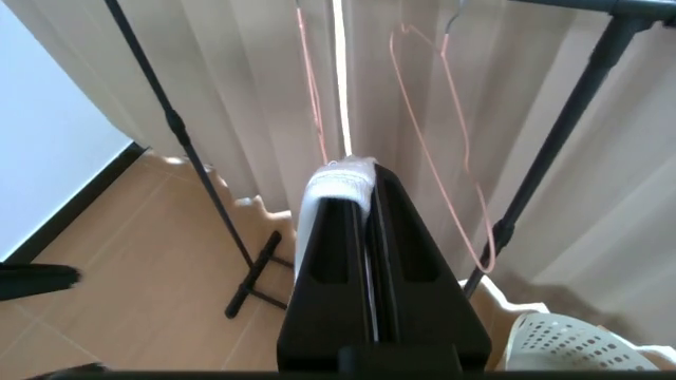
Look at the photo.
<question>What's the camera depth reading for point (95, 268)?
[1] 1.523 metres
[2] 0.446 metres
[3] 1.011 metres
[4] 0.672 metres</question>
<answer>[1]</answer>
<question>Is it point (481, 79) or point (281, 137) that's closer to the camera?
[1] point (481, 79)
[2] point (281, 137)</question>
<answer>[1]</answer>
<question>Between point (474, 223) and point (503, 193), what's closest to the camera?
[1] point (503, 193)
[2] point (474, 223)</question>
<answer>[1]</answer>
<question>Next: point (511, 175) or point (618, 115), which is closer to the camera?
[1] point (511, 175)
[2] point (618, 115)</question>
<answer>[2]</answer>
